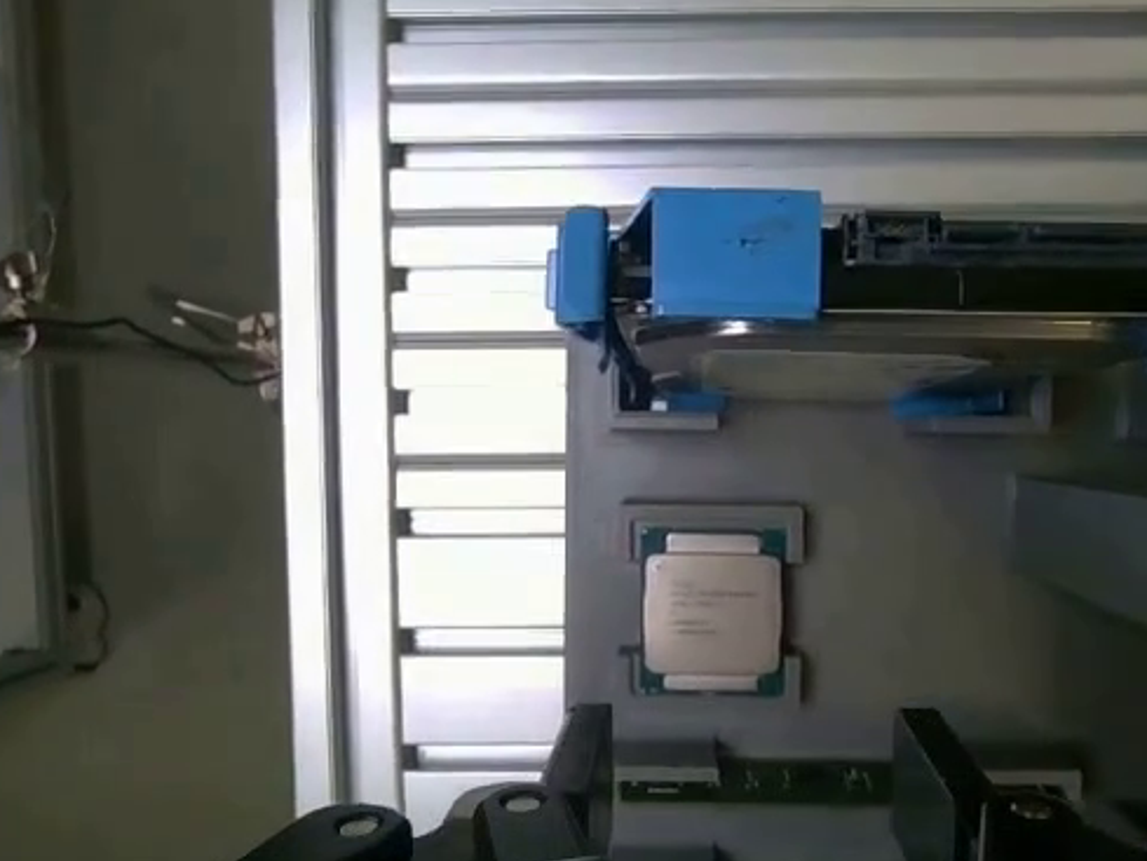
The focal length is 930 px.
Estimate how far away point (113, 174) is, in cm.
109.5
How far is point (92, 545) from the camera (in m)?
1.141
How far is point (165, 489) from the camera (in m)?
1.133
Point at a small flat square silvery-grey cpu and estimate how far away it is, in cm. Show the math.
Location: (711, 620)
Endpoints: (643, 621), (782, 621)
Size in the image = 782 - 643 = 139 px
True size ≈ 4.3 cm
Depth = focal length * true size / size in the image = 930 * 4.3 / 139 = 28.8 cm
